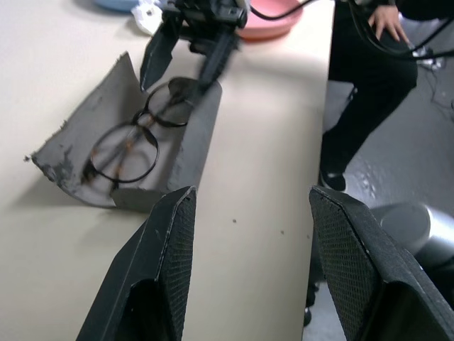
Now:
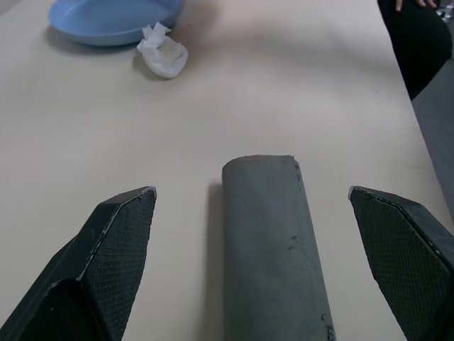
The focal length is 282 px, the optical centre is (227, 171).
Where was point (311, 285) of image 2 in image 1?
[197, 137]
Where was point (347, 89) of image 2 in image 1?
[283, 61]
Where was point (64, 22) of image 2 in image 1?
out of view
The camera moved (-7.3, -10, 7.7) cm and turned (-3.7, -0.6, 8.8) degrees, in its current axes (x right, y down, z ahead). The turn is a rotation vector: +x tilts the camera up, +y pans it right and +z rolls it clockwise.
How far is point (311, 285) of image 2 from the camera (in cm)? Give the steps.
In image 1: (197, 137)
Lens distortion: small
Corrected for the turn = (197, 137) rotated by (3.7, 0.6, -8.8) degrees = (193, 123)
Disparity in y = 123 - 285 = -162 px
Pixels from centre = 123 - 171 = -48 px
Depth = (focal length · move down - pixels from centre · move ahead) / disparity = (282 · (-10) - (-48) · 7.7) / (-162) = (-2820 - (-369.6)) / (-162) = -2450.4 / (-162) = 15.1 cm
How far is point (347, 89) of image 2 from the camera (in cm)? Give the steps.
In image 1: (283, 61)
Lens distortion: small
Corrected for the turn = (283, 61) rotated by (3.7, 0.6, -8.8) degrees = (268, 31)
Disparity in x = 268 - 347 = -79 px
Pixels from centre = 268 - 227 = 41 px
Depth = (focal length · move right - pixels from centre · move ahead) / disparity = (282 · (-7.3) - 41 · 7.7) / (-79) = (-2058.6 - 315.7) / (-79) = -2374.3 / (-79) = 30.1 cm
